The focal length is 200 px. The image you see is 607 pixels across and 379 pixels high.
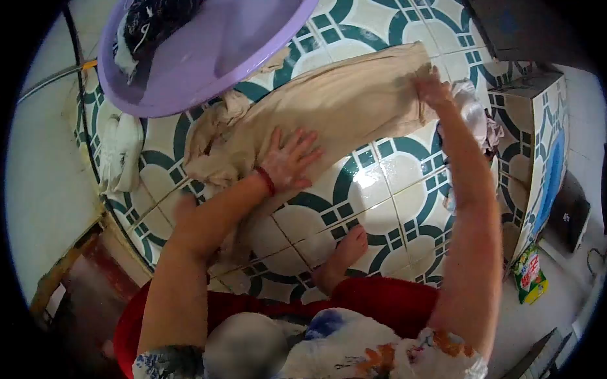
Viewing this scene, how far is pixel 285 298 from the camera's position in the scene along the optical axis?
58.0 cm

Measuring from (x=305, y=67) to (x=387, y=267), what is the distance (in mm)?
637

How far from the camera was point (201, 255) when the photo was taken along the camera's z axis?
25.2 cm

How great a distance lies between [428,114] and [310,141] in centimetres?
30.7

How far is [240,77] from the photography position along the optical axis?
23.9cm

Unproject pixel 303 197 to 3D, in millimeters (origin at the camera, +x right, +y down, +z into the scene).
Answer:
(0, 19, 480)

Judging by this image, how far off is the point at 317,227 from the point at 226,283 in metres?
0.36

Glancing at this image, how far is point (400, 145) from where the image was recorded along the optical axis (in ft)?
1.44

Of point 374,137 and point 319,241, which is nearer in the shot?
point 374,137

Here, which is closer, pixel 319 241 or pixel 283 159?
pixel 283 159

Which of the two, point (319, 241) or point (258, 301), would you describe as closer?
point (258, 301)

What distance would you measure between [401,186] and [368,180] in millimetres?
96

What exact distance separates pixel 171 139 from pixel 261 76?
26.6cm

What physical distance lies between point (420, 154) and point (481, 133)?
19.4cm

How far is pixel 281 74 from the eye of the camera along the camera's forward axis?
37.5 cm

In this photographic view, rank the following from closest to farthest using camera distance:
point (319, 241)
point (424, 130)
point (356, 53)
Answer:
1. point (356, 53)
2. point (424, 130)
3. point (319, 241)

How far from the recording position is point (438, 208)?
1.657ft

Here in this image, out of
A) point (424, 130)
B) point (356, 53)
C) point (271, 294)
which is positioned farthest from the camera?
point (271, 294)

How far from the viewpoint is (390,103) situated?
396 millimetres

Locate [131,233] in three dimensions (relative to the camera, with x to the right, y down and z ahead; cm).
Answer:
(-59.8, 15.0, 48.7)

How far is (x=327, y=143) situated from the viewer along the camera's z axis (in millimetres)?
429

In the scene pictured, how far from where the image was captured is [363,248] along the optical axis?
52.0 centimetres

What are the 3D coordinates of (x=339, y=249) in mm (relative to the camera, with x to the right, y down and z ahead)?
(96, 161, 516)
